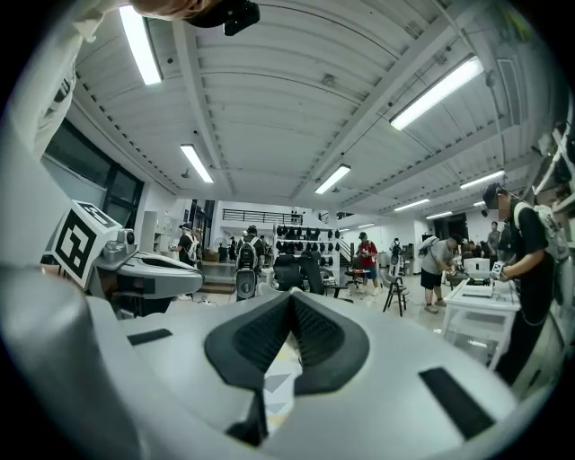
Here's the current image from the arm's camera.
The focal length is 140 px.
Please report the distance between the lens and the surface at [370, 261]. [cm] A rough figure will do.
308
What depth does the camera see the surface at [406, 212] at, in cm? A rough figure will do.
431
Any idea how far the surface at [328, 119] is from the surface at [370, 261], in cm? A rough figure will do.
317
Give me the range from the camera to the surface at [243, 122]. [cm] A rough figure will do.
158
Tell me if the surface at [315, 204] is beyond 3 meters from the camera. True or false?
True.
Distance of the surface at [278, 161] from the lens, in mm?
2550
